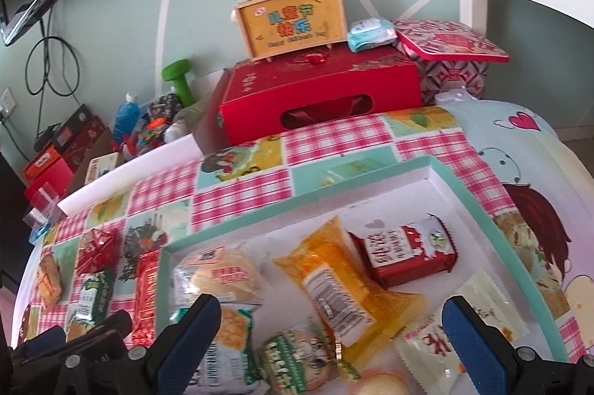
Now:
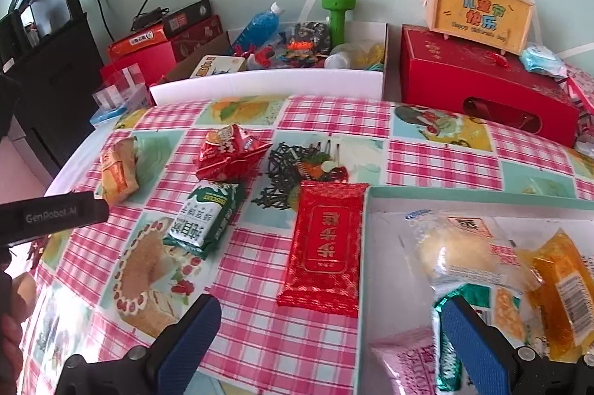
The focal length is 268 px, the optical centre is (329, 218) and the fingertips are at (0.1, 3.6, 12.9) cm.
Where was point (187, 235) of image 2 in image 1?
[84, 314]
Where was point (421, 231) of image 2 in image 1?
[175, 274]
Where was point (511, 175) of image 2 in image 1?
[303, 178]
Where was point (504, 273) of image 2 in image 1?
[231, 290]
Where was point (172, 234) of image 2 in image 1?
[78, 316]
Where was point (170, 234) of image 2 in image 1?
[77, 317]
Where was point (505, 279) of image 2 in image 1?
[234, 295]
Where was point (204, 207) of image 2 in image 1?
[89, 292]
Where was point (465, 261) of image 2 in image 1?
[204, 289]
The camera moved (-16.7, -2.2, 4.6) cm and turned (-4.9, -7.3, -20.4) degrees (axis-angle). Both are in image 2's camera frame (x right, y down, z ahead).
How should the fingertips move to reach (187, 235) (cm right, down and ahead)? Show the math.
In image 1: (84, 314)
Lens distortion: too large to triangulate
Estimated depth ≈ 19.4 cm
Right of the camera ≈ -11.5 cm
Down from the camera ≈ 1.4 cm
From the fingertips = (right, down, depth) - fingertips = (-11.5, 1.4, 19.4) - (0.1, 3.6, 12.9) = (-11.6, -2.2, 6.5) cm
If I closed now, would that point be between the fingertips? no
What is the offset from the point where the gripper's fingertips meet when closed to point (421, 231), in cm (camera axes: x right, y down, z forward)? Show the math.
In image 1: (175, 274)
Lens distortion: too large to triangulate
Estimated depth ≈ 16.3 cm
Right of the camera ≈ 5.8 cm
Down from the camera ≈ 0.8 cm
From the fingertips = (right, down, depth) - fingertips = (5.8, 0.8, 16.3) - (0.1, 3.6, 12.9) = (5.7, -2.8, 3.4) cm
If I closed now, would that point be between the fingertips? no
